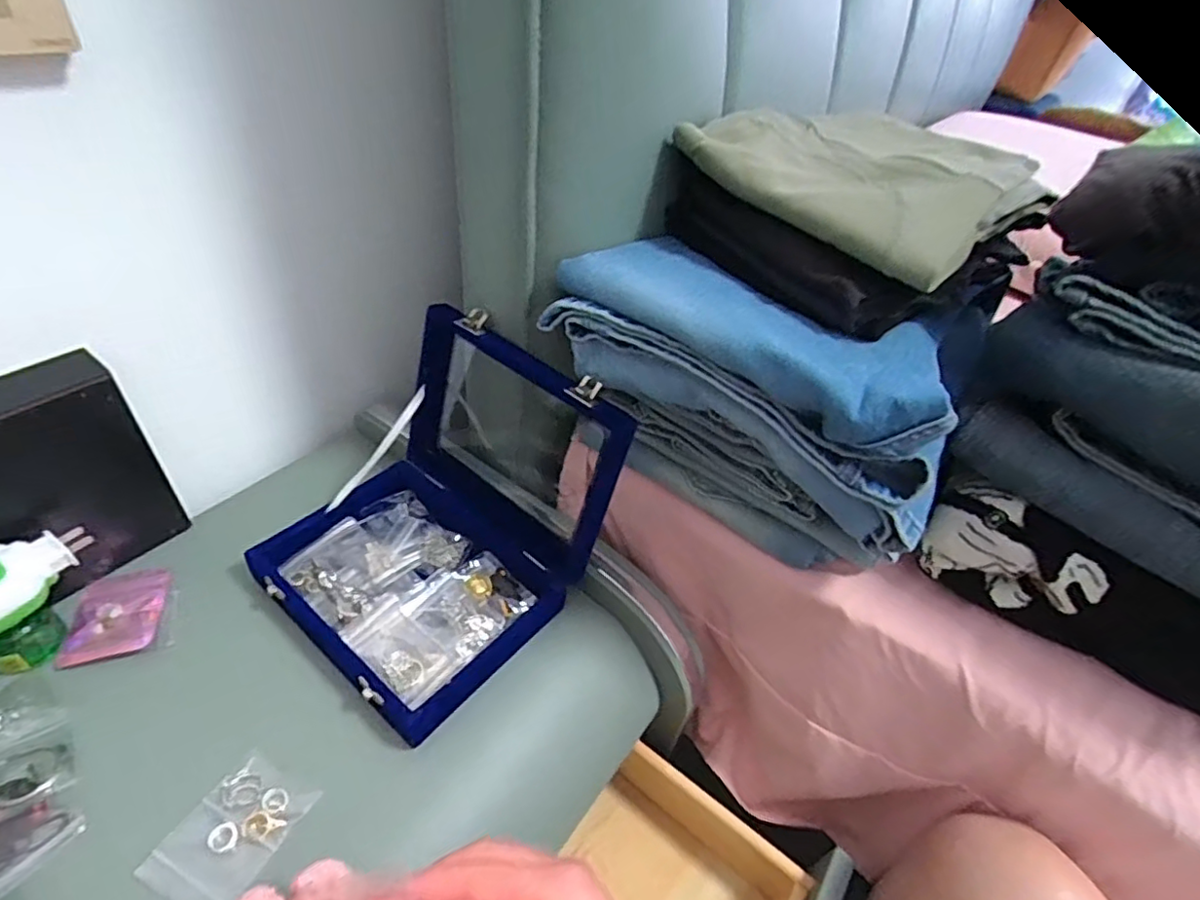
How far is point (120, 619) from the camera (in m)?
0.455
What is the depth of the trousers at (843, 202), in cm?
45.2
